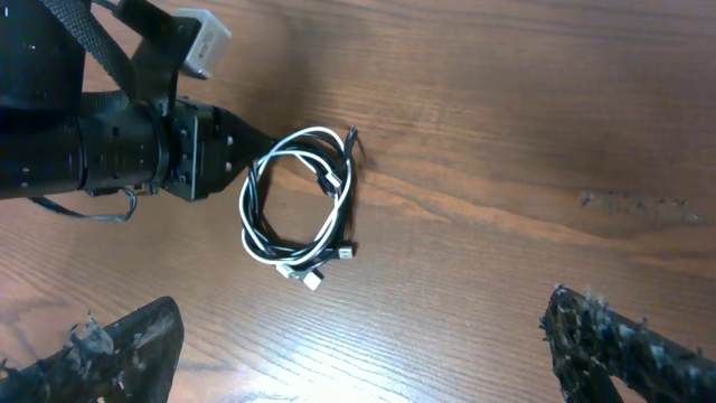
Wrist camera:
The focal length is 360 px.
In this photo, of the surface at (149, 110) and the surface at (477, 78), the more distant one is the surface at (477, 78).
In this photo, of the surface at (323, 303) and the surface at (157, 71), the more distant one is the surface at (323, 303).
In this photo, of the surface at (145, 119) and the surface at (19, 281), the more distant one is the surface at (19, 281).
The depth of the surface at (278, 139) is 0.366 m.
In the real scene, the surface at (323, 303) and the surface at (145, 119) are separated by 0.210 m, point to point.
